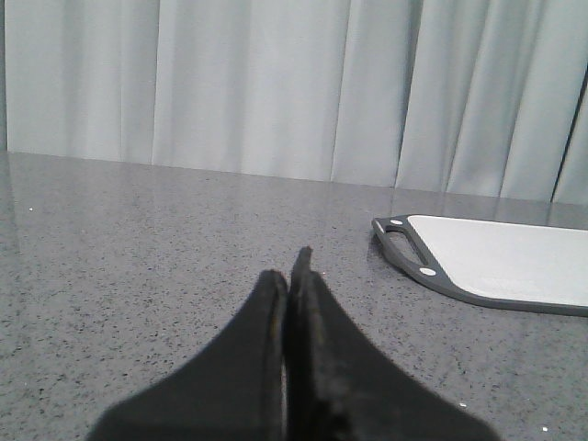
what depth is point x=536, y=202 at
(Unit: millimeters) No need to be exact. 786
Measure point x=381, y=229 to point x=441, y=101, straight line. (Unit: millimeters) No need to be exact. 349
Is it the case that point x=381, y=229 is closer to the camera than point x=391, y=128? yep
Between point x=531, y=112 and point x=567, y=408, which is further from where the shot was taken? point x=531, y=112
